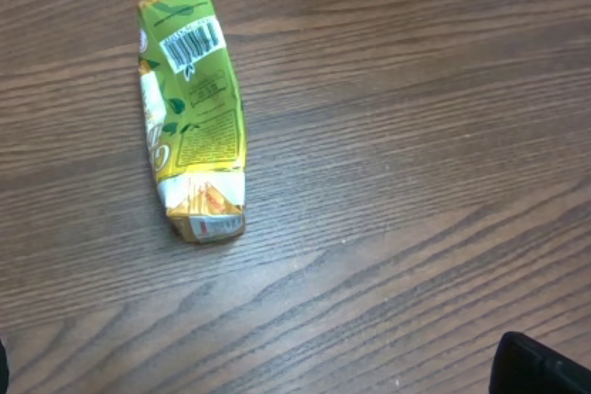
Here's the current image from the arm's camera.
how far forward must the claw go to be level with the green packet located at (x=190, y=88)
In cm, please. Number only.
16.9
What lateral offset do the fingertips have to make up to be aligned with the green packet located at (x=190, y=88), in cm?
2.6 to the left
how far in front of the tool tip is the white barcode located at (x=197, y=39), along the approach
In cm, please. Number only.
18.0
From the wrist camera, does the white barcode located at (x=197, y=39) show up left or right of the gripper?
left
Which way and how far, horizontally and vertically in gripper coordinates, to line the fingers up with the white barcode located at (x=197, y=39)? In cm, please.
2.2 to the left, then 3.9 up
